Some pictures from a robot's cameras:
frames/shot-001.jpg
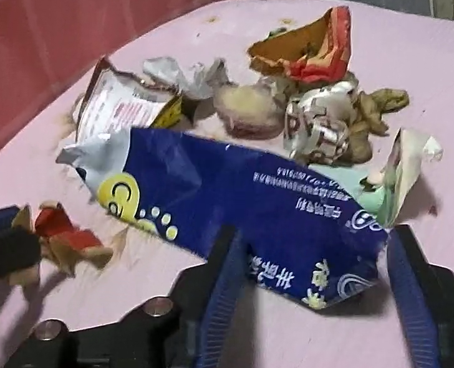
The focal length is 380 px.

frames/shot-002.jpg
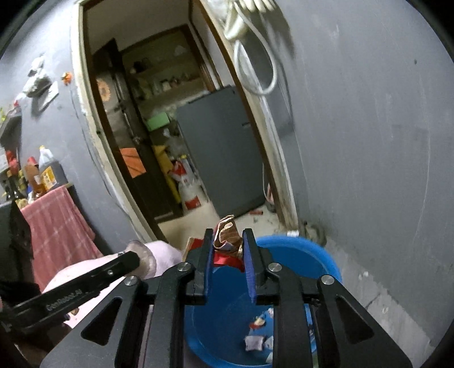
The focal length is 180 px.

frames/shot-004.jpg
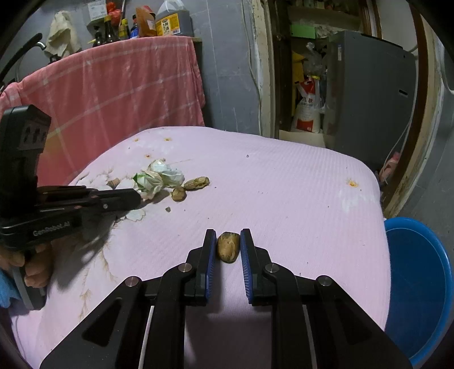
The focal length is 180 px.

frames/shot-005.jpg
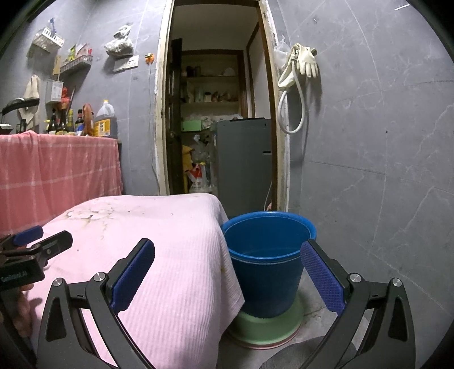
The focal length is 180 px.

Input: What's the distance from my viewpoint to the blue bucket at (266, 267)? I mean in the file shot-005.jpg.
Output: 13.0 inches
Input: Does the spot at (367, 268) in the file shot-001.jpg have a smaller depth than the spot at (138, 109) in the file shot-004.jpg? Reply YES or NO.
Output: YES
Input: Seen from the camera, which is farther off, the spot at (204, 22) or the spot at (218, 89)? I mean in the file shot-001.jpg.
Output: the spot at (204, 22)
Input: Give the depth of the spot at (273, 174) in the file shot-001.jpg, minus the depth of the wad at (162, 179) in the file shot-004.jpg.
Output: -1.7 inches
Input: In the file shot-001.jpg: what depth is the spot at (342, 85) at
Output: 6.7 inches
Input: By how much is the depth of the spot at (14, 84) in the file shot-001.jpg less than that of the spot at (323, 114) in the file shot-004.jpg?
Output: 36.7 inches
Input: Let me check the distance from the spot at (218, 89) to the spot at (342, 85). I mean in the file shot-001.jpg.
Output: 2.9 inches
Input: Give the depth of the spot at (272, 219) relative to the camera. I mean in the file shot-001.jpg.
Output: 4.8 inches
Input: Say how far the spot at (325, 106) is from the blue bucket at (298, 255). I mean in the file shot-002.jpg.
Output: 18.3 inches
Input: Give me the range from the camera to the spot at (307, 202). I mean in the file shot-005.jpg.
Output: 37.4 inches
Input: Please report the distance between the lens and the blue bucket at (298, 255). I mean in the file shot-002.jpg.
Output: 11.4 inches
